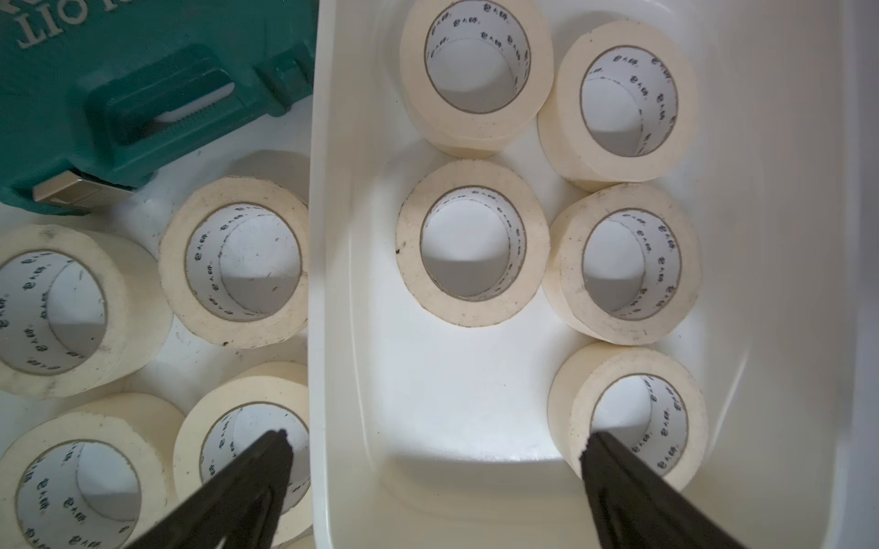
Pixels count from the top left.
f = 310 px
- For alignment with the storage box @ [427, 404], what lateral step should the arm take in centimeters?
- 0.8 cm to the left
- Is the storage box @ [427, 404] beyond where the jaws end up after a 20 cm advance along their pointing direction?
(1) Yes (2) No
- 2
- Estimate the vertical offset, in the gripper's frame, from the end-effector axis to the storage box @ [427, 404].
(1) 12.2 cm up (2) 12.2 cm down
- 2
